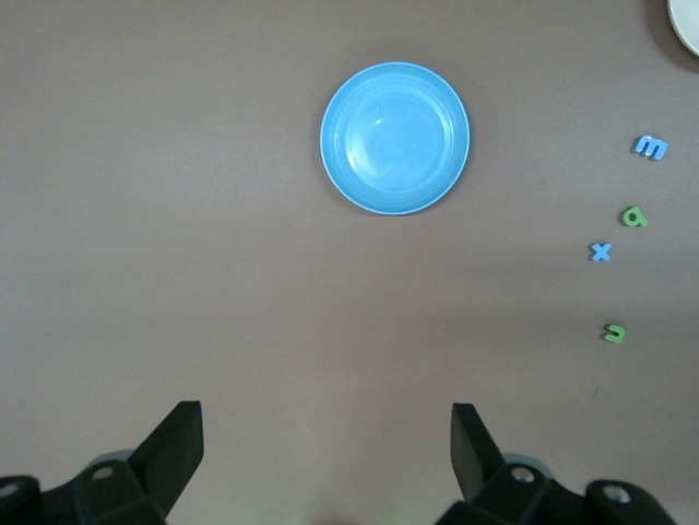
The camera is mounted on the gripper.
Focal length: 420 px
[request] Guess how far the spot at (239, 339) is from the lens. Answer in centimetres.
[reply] Somewhere near 64.6 centimetres.
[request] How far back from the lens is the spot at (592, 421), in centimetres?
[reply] Depth: 62.8 centimetres.
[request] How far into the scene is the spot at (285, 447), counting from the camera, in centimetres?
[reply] That's 66.7 centimetres.
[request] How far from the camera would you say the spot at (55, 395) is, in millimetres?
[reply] Roughly 679 millimetres from the viewpoint.
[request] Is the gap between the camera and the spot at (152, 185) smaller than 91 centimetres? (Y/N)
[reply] Y.
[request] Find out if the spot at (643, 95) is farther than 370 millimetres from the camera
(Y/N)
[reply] Y.
